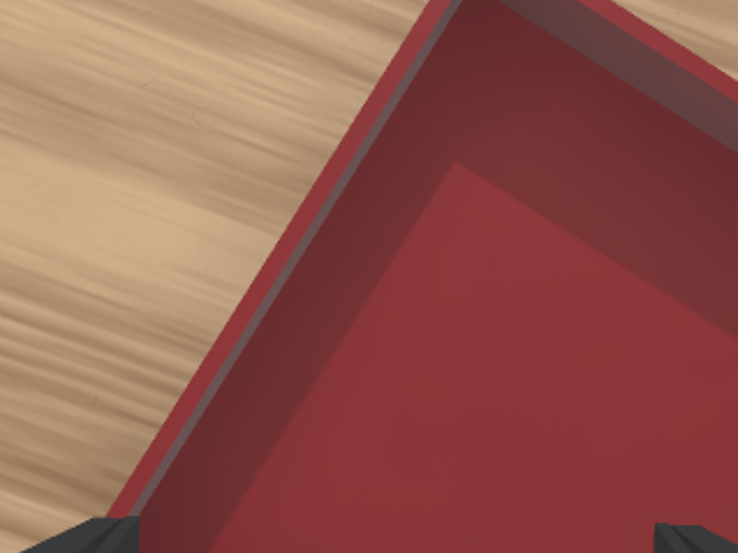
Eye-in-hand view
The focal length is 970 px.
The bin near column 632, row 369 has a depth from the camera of 27.6 cm.
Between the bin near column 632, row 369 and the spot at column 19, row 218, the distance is 18.0 cm.
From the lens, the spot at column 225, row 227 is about 27.9 cm away.
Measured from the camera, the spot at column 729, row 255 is 27.1 cm away.
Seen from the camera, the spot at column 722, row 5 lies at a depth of 26.6 cm.
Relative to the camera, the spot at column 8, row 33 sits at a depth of 27.5 cm.
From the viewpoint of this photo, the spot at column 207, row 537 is 28.5 cm away.
